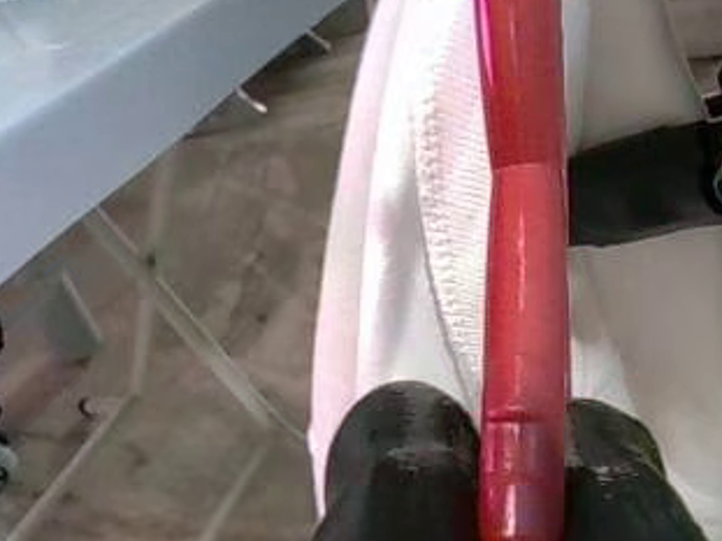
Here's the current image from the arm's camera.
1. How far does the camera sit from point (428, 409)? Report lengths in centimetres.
approx. 8.4 cm
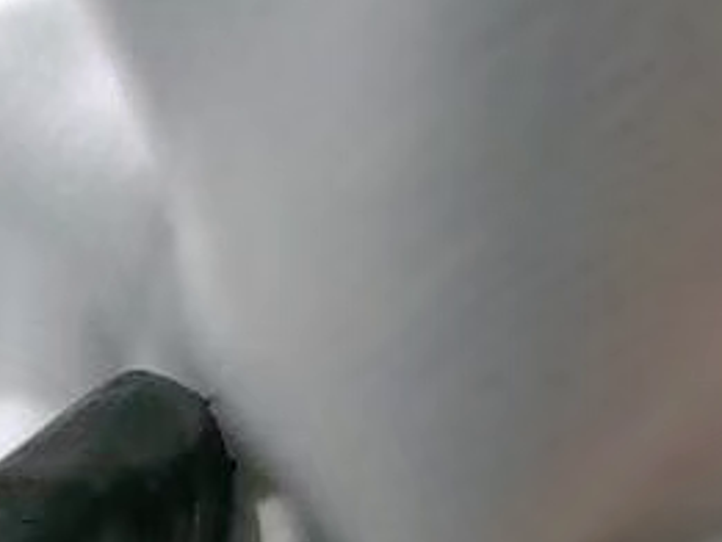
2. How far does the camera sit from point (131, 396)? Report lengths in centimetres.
approx. 9.1 cm
